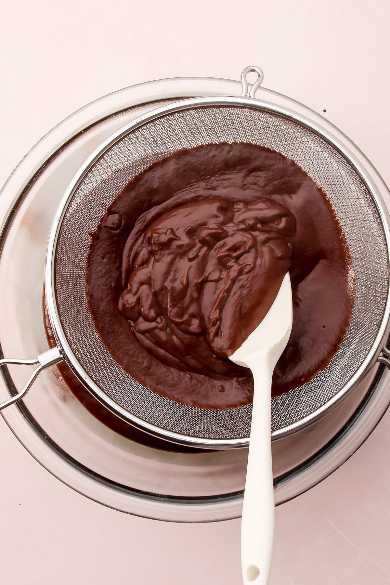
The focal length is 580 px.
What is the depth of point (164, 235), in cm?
34.4
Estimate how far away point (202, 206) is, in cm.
34.9
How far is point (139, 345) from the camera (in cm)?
35.9
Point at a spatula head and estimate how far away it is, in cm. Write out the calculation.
Pixel: (269, 330)
Edges: (247, 365), (289, 275)
Apparent span = sqrt((289 - 247)^2 + (365 - 275)^2) = 99 px
Physical span ≈ 5.7 cm
Distance = focal length * physical span / apparent span = 580 * 5.7 / 99 = 33.4 cm
